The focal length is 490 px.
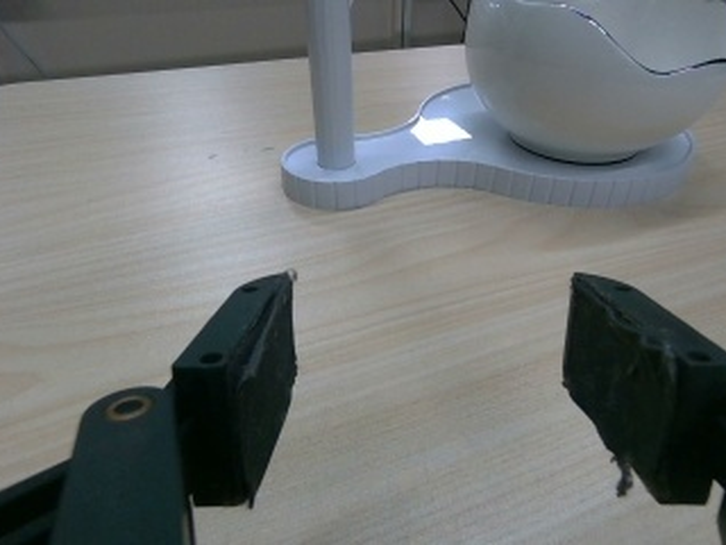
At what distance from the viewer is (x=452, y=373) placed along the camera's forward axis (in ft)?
0.530

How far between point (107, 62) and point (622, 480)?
1.607 meters

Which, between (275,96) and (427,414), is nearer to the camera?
(427,414)

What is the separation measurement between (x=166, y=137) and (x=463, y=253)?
8.44 inches

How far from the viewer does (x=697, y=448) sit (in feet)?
0.222

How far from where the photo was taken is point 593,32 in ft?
0.650

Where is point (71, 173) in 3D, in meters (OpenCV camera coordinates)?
(-0.160, -0.054, 0.279)

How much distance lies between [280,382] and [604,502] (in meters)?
0.095

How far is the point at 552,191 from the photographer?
248mm

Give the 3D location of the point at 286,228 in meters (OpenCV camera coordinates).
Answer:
(-0.035, -0.021, 0.233)

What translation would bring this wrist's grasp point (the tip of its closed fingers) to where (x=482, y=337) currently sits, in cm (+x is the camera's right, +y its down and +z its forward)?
(2.6, 1.6, 6.2)

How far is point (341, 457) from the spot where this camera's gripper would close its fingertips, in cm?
5.5

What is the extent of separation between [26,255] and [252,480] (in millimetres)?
193

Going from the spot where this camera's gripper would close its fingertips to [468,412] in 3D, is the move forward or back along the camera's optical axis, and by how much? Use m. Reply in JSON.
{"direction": "forward", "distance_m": 0.037}

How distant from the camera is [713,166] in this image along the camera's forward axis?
28.7 centimetres

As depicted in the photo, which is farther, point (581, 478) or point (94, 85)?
point (94, 85)

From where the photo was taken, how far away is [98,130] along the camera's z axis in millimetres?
333

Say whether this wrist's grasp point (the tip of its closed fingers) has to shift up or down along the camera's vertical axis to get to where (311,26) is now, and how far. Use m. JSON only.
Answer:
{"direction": "up", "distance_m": 0.115}

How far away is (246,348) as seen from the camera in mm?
77

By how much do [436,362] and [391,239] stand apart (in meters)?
0.076

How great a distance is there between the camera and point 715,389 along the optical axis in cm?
6.5

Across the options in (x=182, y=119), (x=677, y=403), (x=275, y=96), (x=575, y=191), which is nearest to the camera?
(x=677, y=403)

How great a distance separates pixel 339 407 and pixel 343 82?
154mm

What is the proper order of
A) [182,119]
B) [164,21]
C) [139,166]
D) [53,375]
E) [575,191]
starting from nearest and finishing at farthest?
[53,375], [575,191], [139,166], [182,119], [164,21]

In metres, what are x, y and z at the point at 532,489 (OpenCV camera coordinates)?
(0.045, 0.058, 0.129)

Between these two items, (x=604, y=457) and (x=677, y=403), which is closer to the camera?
(x=677, y=403)

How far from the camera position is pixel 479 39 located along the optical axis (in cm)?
24.2
